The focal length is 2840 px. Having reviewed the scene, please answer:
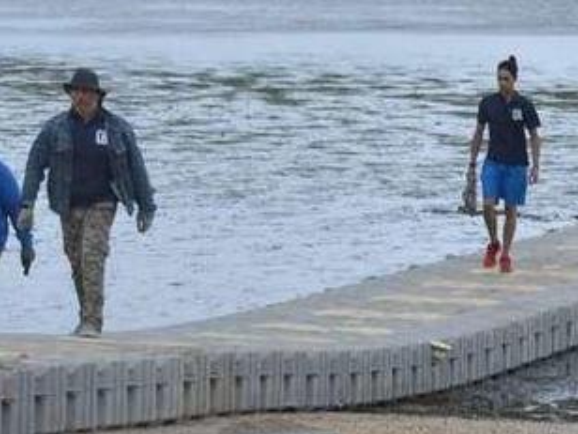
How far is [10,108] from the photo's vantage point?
48.0 meters

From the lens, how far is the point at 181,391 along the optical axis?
55.4ft

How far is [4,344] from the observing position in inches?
669

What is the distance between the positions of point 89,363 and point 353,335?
177 inches

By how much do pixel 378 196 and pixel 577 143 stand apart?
8970 millimetres

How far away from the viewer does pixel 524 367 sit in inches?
832

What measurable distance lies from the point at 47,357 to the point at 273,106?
33944 mm

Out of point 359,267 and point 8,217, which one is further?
point 359,267

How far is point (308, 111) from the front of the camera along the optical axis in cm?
4890

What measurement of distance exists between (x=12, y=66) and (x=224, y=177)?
23.1m

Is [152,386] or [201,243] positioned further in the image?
[201,243]

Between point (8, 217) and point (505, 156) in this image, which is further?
point (505, 156)

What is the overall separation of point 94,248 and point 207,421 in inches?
96.9

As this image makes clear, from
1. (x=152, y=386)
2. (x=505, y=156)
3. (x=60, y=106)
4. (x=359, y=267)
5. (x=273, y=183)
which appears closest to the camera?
(x=152, y=386)

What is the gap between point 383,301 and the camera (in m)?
22.4

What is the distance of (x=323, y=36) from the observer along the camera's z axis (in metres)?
75.5

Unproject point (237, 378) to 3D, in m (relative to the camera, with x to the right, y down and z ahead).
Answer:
(-0.32, 0.99, 17.52)

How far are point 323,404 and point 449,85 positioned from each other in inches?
1537

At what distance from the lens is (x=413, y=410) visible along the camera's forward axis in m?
19.0

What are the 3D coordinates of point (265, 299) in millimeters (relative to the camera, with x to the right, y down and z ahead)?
(-216, 764, 26399)

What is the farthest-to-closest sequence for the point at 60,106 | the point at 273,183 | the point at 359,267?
the point at 60,106 > the point at 273,183 > the point at 359,267

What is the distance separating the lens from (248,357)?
17642 millimetres

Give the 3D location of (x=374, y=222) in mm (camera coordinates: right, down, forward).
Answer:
(974, 65, 32477)
